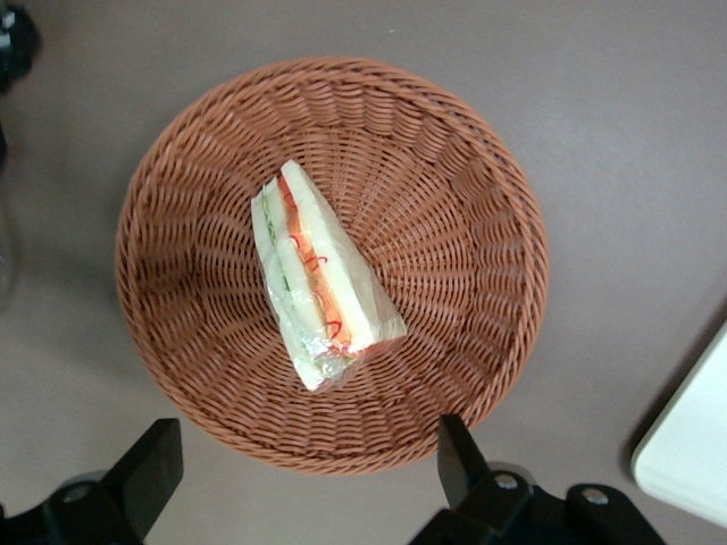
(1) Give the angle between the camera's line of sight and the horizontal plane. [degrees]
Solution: 76
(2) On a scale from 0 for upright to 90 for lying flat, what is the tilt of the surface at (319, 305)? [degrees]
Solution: 47
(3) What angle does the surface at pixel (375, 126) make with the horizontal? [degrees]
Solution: 60
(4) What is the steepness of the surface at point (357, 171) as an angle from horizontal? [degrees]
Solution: 4
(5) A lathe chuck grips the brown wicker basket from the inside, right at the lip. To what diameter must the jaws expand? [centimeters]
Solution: 27
